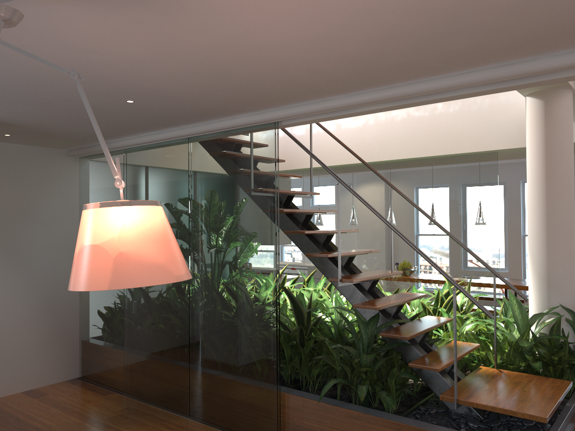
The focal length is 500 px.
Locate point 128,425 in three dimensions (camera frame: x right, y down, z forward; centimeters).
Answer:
(-124, 164, 389)

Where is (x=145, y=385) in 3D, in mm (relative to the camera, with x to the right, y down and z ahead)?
(-1256, 1499, 4394)

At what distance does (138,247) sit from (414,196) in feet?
14.7

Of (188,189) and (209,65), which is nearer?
(209,65)

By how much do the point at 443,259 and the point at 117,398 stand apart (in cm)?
349

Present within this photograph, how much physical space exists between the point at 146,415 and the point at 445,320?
2.52m

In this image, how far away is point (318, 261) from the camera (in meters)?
3.86

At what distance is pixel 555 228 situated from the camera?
3.74 meters

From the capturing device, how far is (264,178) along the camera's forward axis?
3543 mm

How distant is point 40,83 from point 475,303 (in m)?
2.72

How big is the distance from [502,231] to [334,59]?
800 centimetres

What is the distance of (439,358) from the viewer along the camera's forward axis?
3.22m

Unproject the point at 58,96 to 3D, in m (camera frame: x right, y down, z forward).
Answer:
(-1.38, -0.72, 3.00)

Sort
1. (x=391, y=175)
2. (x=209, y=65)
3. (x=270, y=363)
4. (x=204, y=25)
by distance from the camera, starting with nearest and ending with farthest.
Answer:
(x=204, y=25), (x=209, y=65), (x=270, y=363), (x=391, y=175)

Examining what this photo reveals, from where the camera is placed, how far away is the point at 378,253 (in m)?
5.74

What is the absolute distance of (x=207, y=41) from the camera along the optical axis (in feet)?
6.97

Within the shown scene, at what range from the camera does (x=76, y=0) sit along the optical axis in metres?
1.73

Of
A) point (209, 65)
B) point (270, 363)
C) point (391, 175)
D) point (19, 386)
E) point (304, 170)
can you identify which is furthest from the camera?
point (304, 170)

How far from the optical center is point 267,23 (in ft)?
6.36

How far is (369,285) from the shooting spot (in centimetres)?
367

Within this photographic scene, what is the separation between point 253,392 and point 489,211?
2958mm

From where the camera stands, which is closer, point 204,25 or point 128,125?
point 204,25

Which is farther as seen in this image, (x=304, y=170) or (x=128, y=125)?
(x=304, y=170)
